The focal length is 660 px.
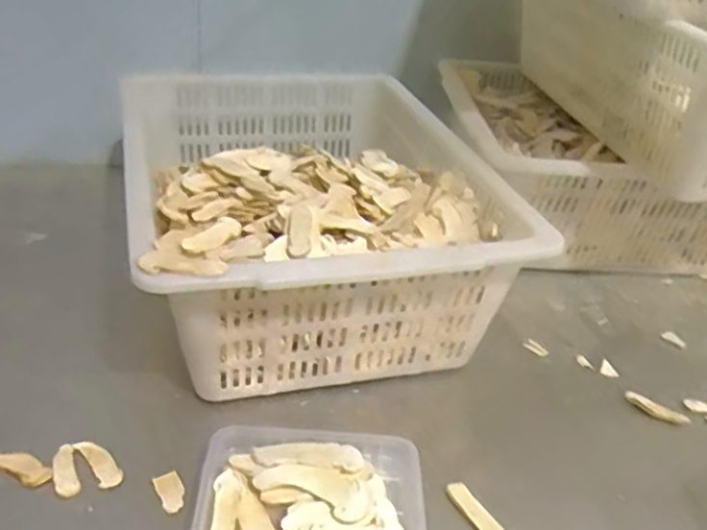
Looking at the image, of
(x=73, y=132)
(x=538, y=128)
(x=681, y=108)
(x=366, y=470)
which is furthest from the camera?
(x=73, y=132)

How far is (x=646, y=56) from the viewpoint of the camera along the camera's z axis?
0.74 m

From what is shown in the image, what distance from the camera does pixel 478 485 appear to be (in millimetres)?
625

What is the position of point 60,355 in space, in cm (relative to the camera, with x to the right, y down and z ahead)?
(-30.1, 9.3, 67.8)

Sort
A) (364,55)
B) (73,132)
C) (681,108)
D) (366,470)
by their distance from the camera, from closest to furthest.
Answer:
(366,470) → (681,108) → (364,55) → (73,132)

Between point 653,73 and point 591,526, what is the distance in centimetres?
48.7

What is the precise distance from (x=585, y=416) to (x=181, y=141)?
0.65m

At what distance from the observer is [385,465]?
59.0 centimetres

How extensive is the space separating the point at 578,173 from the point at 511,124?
0.596ft

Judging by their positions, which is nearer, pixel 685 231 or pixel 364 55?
pixel 685 231

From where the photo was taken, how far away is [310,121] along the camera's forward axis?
101.1 centimetres

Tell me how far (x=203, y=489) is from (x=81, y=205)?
0.60m

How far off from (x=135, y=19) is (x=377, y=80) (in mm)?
335

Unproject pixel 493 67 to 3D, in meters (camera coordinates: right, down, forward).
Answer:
(0.223, -0.315, 1.066)

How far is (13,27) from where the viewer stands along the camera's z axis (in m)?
0.96

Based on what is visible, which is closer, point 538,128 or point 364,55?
point 538,128

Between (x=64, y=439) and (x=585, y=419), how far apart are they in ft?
1.73

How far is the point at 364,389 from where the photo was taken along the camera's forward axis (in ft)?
2.35

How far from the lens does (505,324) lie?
81.4 cm

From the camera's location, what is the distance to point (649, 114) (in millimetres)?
769

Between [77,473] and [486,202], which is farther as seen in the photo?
[486,202]

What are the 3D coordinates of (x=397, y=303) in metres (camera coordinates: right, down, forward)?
(0.042, 0.038, 0.644)

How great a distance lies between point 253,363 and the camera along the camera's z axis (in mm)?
641
